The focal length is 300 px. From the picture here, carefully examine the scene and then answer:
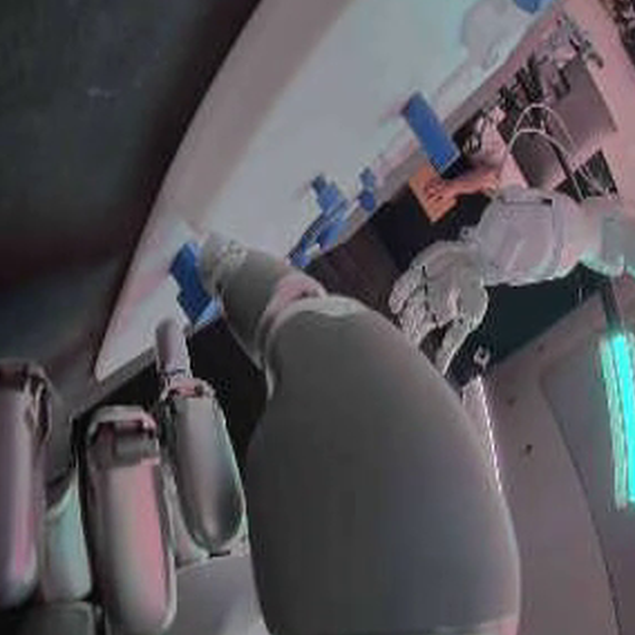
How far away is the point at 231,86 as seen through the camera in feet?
0.240

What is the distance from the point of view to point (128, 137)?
64mm

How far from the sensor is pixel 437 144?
160 millimetres

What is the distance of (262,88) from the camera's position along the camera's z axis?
0.074m

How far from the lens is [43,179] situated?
0.161ft

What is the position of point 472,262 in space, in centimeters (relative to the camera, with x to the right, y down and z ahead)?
(21.7, -6.5, 39.9)

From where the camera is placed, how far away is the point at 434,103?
0.714 ft

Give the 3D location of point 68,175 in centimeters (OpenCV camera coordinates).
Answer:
(-5.9, -3.1, 5.5)

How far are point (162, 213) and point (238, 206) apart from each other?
3.0 centimetres

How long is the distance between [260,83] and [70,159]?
51mm

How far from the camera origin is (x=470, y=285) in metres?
0.395

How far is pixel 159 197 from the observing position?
9.0cm

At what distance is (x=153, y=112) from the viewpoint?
6.5cm

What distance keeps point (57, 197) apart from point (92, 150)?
0.014 metres

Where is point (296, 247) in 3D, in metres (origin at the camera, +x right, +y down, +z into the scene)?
(-0.020, -0.055, 0.294)

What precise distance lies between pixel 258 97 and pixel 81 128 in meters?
0.045
